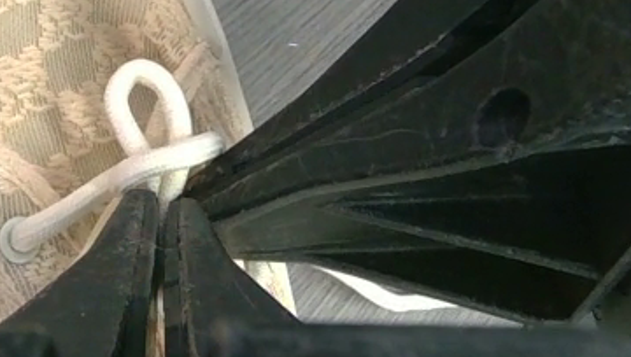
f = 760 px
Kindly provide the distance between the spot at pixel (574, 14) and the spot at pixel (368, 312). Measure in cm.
18.8 cm.

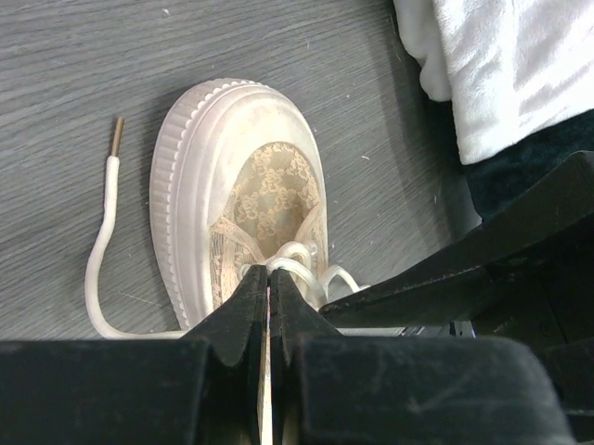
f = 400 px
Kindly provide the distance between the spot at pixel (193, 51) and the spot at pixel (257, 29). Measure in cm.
4.9 cm.

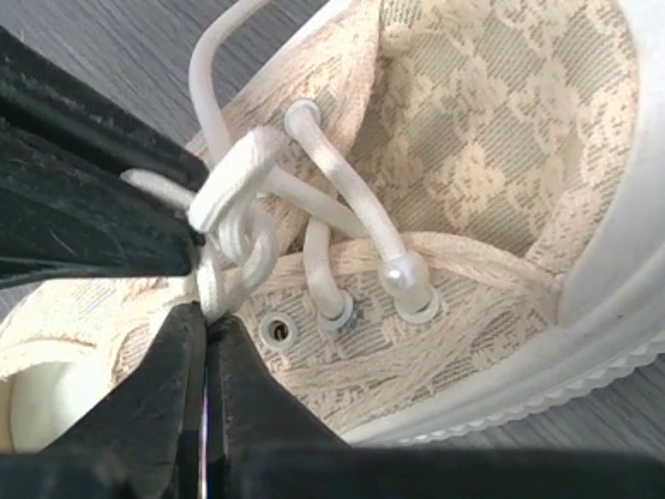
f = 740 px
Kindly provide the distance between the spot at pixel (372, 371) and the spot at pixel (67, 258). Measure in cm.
6.6 cm.

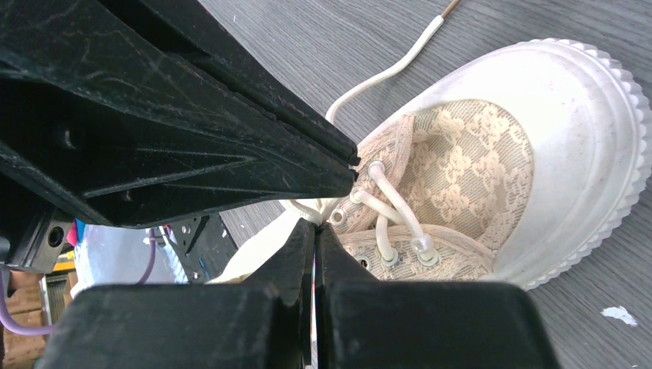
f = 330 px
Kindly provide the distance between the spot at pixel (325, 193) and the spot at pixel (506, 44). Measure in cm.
12.7 cm.

